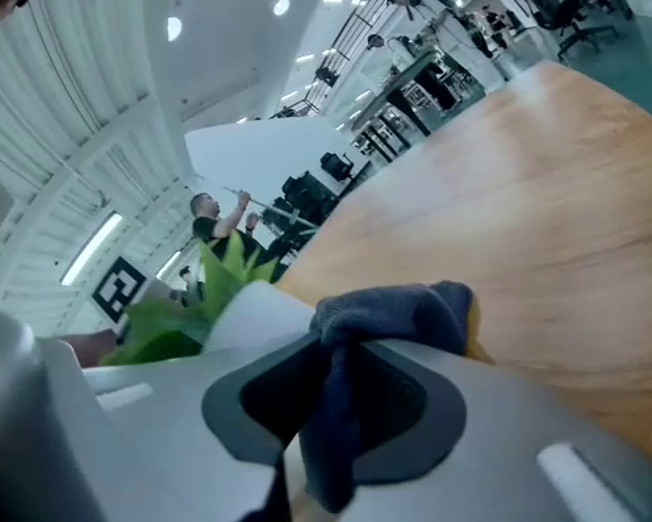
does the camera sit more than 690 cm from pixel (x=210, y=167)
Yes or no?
No.

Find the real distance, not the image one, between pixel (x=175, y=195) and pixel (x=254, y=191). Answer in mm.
1429 mm.

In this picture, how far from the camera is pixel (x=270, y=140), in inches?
154.7 in.

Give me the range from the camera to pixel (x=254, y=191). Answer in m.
3.521 m.

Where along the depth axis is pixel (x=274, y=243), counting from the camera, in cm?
184.0 cm.

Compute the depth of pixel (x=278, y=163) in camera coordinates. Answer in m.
3.901 m.

